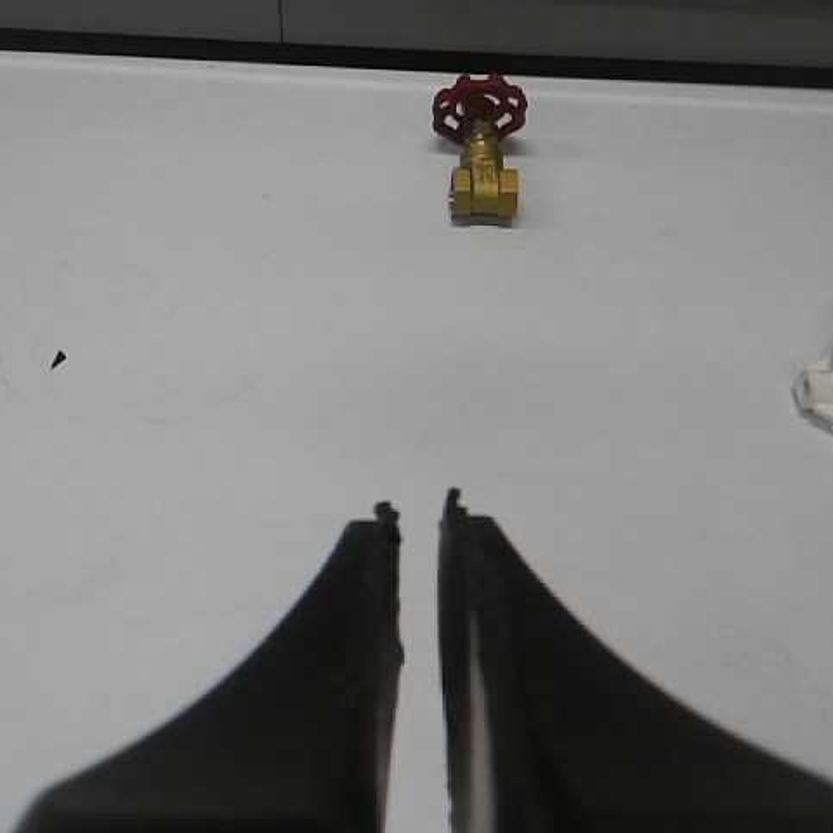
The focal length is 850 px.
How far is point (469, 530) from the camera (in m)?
0.119
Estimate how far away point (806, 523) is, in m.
0.353
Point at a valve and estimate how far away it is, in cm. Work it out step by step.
Pixel: (478, 111)
Opposite edges: (480, 78), (480, 212)
Apparent size = 212 - 78 = 134 px
True size ≈ 7.2 cm
Depth = focal length × true size / apparent size = 850 × 7.2 / 134 = 45.7 cm
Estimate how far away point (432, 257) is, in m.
0.433
